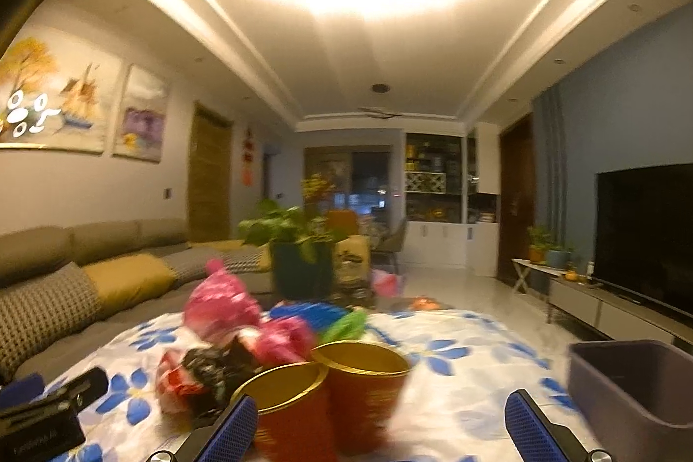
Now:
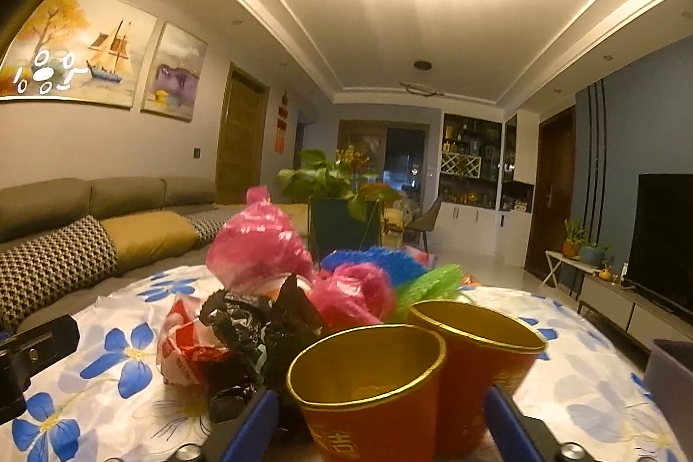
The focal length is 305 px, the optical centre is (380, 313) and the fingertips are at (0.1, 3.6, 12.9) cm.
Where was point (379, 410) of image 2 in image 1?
[275, 416]
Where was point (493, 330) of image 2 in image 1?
[370, 360]
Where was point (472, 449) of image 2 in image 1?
[375, 447]
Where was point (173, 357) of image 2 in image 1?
[166, 393]
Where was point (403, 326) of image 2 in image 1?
[309, 363]
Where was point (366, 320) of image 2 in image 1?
[289, 360]
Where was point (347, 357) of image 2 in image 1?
[268, 387]
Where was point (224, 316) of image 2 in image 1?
[196, 365]
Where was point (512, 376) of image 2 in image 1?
[384, 392]
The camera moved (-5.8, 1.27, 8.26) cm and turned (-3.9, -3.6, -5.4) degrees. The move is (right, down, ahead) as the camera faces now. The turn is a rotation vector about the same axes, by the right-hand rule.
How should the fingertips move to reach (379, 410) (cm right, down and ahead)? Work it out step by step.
In image 1: (275, 416)
Lens distortion: too large to triangulate
Estimated depth ≈ 9.8 cm
Right of the camera = (x − centre x) × depth ÷ focal length = (379 − 380) × 9.8 ÷ 305 = 0.0 cm
Down from the camera = (y − centre y) × depth ÷ focal length = (410 − 313) × 9.8 ÷ 305 = 3.1 cm
Offset = (right, down, depth) − fingertips = (0.0, 3.1, 9.8) − (0.1, 3.6, 12.9) = (-0.1, -0.5, -3.1) cm
Would the fingertips close on that exact spot? maybe
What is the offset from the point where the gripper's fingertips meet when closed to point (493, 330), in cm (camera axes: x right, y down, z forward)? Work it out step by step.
In image 1: (370, 360)
Lens distortion: small
With the camera's turn undone = (370, 360) rotated by (3.9, 3.6, 5.4) degrees = (386, 339)
Disparity in x = 386 − 493 = -107 px
Pixels from centre = 386 − 380 = 6 px
Depth = (focal length × move right − pixels from centre × move ahead) ÷ disparity = (305 × (-5.8) − 6 × 8.26) ÷ (-107) = (-1769 − 49.56) ÷ (-107) = -1818.56 ÷ (-107) = 17.0 cm
Right of the camera ≈ 6.7 cm
Down from the camera ≈ 1.0 cm
Offset = (right, down, depth) − fingertips = (6.7, 1.0, 17.0) − (0.1, 3.6, 12.9) = (6.6, -2.6, 4.1) cm
Would the fingertips close on that exact spot? no
